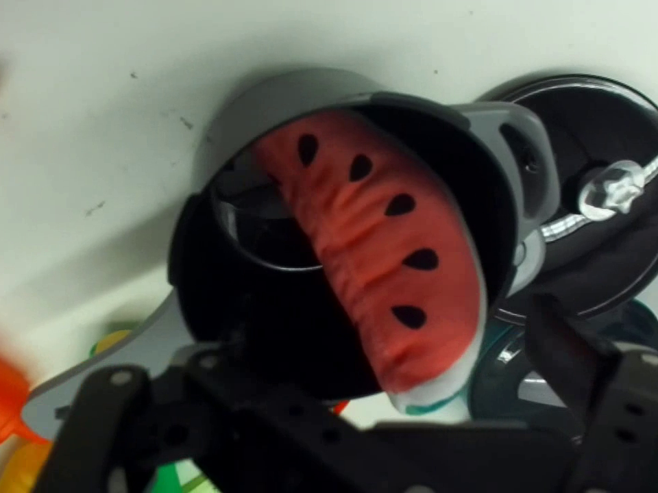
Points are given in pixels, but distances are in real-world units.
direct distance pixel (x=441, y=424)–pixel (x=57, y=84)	19 centimeters
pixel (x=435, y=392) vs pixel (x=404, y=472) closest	pixel (x=404, y=472)
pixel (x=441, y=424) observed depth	10 centimeters
